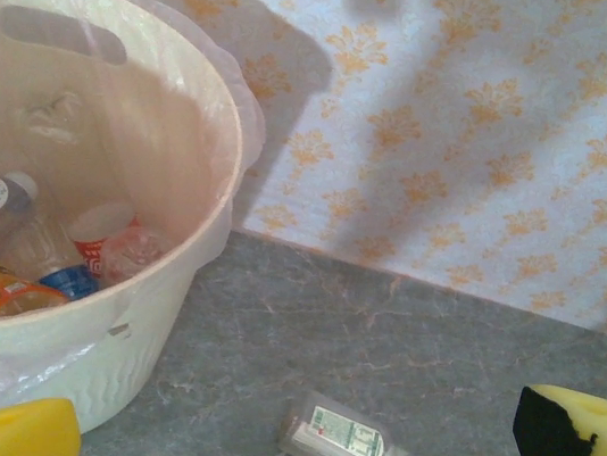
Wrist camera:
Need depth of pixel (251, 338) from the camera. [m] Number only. 0.516
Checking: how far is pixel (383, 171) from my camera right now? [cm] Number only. 51.4
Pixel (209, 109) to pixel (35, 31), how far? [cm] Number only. 15.0
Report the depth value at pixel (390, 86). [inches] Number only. 17.1
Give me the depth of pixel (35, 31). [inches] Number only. 12.7
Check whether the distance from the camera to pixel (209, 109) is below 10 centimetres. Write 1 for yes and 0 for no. 0
